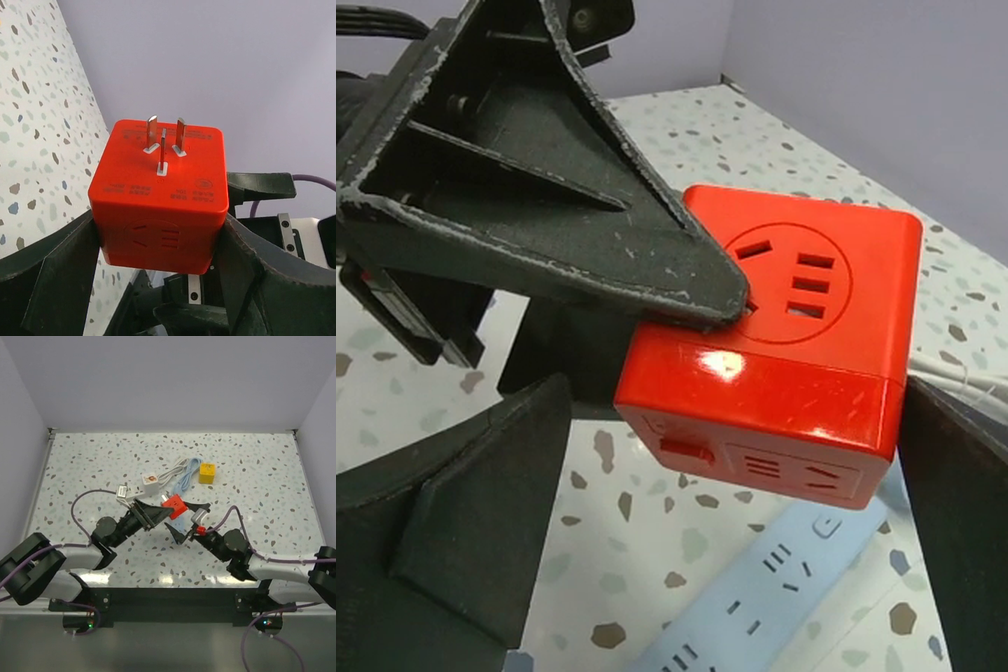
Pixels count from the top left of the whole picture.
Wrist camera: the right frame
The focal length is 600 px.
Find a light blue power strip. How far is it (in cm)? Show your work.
Position in the image: (784, 591)
Edge pixels: (730, 562), (796, 628)
Apparent span = sqrt((796 - 730)^2 + (628 - 562)^2) = 93 px
Real span: about 4.3 cm
Distance = focal length * real span / apparent span = 600 * 4.3 / 93 = 27.7 cm
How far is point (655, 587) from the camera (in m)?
0.306
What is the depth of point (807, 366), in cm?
12.2
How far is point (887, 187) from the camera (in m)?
0.745
